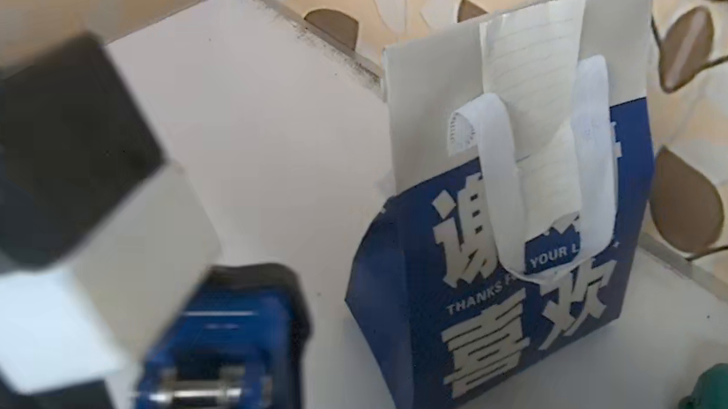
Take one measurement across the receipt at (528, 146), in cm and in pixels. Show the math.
Real size ≈ 13.5 cm
Edge pixels: (527, 240), (532, 5)
Size in the image = sqrt((532 - 527)^2 + (240 - 5)^2) = 235 px
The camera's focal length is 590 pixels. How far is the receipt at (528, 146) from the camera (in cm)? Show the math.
Depth = focal length * real size / size in the image = 590 * 13.5 / 235 = 33.9 cm
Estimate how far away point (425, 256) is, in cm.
33.7
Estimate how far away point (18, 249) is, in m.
0.091
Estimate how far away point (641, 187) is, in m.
0.408
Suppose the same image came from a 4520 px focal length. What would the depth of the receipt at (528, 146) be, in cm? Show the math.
Depth = focal length * real size / size in the image = 4520 * 13.5 / 235 = 259.7 cm
